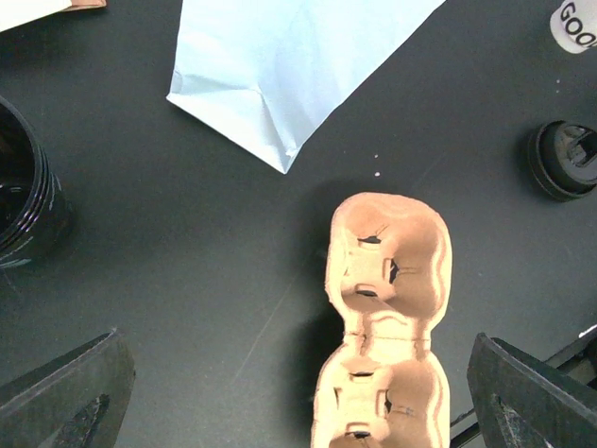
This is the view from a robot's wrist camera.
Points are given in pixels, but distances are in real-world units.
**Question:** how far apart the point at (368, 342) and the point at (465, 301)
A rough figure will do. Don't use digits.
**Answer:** Thirteen centimetres

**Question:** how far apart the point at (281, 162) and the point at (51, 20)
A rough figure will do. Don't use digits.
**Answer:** Twenty centimetres

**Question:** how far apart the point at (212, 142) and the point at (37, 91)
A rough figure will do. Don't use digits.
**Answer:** Thirteen centimetres

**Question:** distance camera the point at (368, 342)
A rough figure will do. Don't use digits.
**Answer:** Twenty-six centimetres

